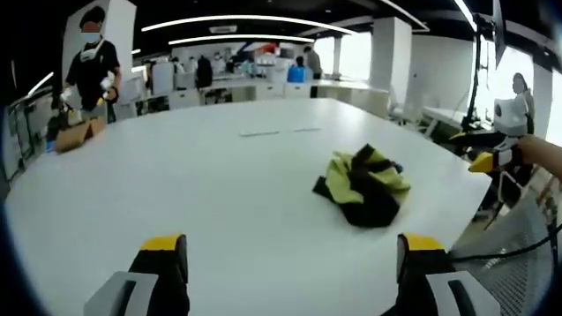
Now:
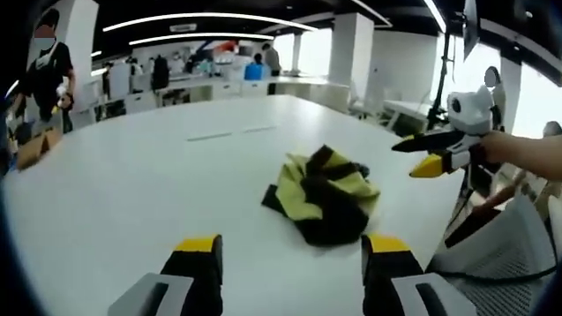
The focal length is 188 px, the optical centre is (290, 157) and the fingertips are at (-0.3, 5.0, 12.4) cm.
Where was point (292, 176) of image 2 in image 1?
[339, 170]
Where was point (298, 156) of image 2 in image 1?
[344, 154]
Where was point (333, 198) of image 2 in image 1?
[373, 187]
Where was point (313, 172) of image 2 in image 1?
[357, 166]
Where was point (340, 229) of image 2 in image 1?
[376, 212]
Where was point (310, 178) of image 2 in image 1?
[354, 171]
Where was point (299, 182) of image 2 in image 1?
[345, 174]
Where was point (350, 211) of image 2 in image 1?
[385, 199]
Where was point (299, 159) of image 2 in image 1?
[345, 156]
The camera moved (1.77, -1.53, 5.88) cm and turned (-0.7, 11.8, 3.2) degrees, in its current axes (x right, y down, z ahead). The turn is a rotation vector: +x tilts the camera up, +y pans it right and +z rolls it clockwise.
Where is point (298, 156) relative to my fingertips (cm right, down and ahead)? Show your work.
Match in image 1: (344, 154)
Lens distortion: small
Without the rotation = (344, 154) rotated by (0.7, -11.8, -3.2) degrees = (304, 150)
Parallax in x = 304 - 298 = 6 px, too small to triangulate
Estimated depth ≈ 34.7 cm
Right of the camera = (x - centre x) · depth / focal length = (298 - 290) · 34.7 / 188 = 1.5 cm
Down from the camera = (y - centre y) · depth / focal length = (156 - 157) · 34.7 / 188 = -0.2 cm
From the fingertips = (right, down, depth) - fingertips = (1.5, -0.2, 34.7) - (-0.3, 5.0, 12.4) = (1.8, -5.2, 22.3) cm
Between the fingers? no
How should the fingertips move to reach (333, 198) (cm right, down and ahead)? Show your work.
Match in image 1: (373, 187)
Lens distortion: small
Without the rotation = (373, 187) rotated by (0.7, -11.8, -3.2) degrees = (331, 179)
Parallax in y = 179 - 198 = -19 px
Pixels from centre = 179 - 157 = 22 px
Depth = (focal length · move down - pixels from centre · move ahead) / parallax = (188 · (-1.53) - 22 · 5.88) / (-19) = (-287.64 - 129.36) / (-19) = -417 / (-19) = 21.9 cm
Right of the camera ≈ 5.3 cm
Down from the camera ≈ 5.0 cm
From the fingertips = (right, down, depth) - fingertips = (5.3, 5.0, 21.9) - (-0.3, 5.0, 12.4) = (5.6, 0.0, 9.5) cm
Between the fingers? no
